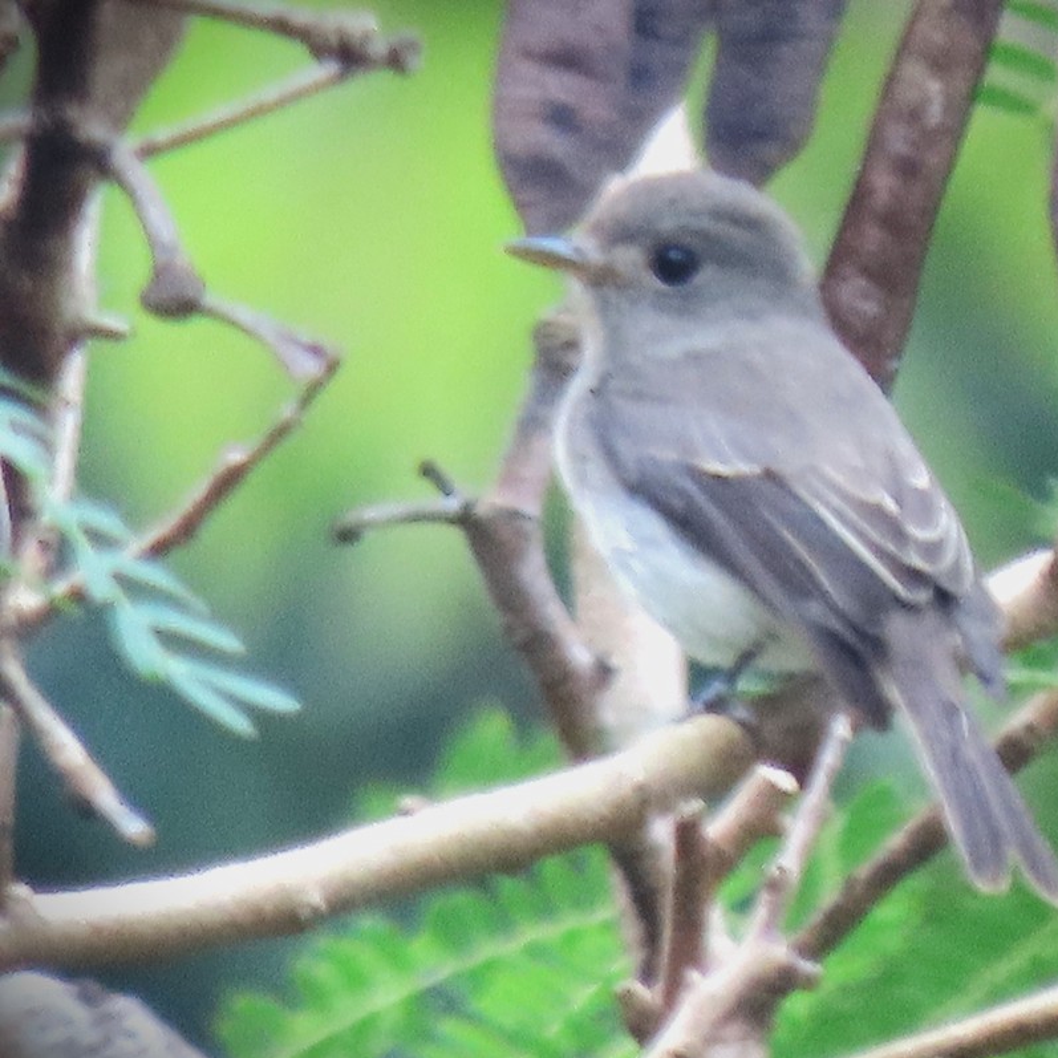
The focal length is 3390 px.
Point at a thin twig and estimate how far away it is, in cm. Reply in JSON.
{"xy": [185, 515], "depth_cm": 46.1}
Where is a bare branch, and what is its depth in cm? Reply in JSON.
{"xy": [931, 819], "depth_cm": 50.4}
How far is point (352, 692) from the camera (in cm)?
58.8
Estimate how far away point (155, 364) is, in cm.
58.4
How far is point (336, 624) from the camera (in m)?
0.585
